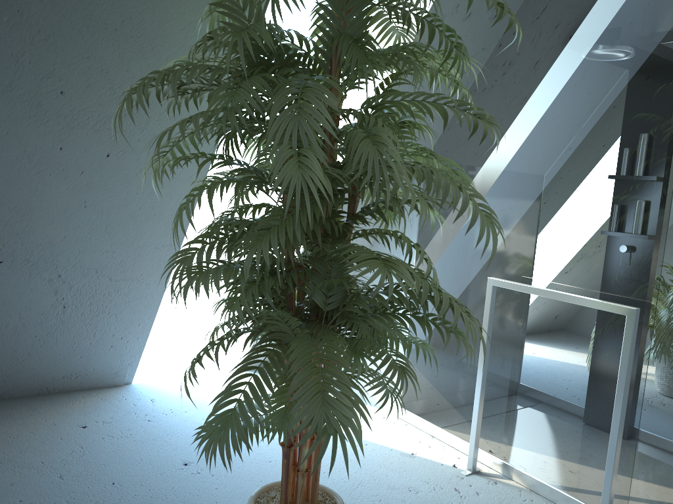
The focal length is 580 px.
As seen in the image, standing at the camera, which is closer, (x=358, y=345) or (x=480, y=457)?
(x=358, y=345)

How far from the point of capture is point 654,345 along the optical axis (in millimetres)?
3004

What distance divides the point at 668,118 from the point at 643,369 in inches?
34.5

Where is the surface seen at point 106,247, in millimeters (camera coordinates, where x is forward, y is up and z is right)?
(2479, 21, -980)

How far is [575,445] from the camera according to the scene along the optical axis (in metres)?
2.27

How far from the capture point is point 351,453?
2.63m

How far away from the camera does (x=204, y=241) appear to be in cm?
144

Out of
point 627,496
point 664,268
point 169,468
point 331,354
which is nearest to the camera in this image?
point 331,354

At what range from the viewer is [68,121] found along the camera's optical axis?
2004mm

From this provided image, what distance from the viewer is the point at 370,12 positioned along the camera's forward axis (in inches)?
67.1

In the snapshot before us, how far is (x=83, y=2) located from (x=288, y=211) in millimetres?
922

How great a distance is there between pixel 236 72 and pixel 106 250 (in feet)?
4.51

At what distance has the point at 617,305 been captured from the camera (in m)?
2.00

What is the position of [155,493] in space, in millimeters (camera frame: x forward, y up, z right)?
(2168, -898, -673)

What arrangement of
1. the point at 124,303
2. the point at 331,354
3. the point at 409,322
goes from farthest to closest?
the point at 124,303
the point at 409,322
the point at 331,354

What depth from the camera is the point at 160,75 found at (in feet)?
4.43

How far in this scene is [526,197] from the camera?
245cm

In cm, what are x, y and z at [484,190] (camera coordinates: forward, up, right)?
(264, 28, 67)

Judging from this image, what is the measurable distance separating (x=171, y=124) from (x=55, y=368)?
150 cm

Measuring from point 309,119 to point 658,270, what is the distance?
1.45 metres

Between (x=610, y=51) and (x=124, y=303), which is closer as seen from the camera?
(x=610, y=51)

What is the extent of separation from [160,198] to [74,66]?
67 centimetres

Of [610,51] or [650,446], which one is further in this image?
[650,446]
